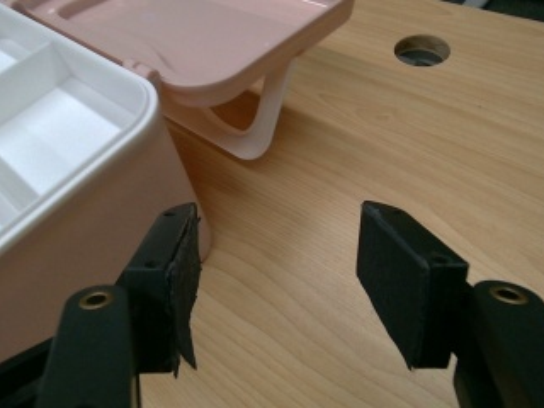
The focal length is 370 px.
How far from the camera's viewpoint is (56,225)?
143 millimetres

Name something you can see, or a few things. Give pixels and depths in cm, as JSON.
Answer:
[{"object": "box", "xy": [60, 230], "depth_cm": 14.6}]

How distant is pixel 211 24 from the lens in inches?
10.57

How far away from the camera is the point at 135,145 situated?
15.3 centimetres

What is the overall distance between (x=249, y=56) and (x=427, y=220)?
0.162 meters

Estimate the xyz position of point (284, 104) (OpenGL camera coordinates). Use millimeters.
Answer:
(11, 91, -340)

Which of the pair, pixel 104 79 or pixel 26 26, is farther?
pixel 26 26

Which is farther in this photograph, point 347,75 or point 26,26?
point 347,75

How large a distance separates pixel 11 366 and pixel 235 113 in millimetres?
300

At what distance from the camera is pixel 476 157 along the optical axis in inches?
11.29

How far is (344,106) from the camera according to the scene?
331 millimetres

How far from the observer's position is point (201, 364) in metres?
0.220

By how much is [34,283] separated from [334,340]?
0.161m

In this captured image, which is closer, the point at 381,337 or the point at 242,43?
the point at 381,337

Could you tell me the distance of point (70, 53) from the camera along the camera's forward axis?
202 millimetres

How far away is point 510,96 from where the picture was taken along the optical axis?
31.7cm

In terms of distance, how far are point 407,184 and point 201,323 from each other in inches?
6.94

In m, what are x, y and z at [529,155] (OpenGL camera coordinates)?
(0.189, 0.036, -0.282)
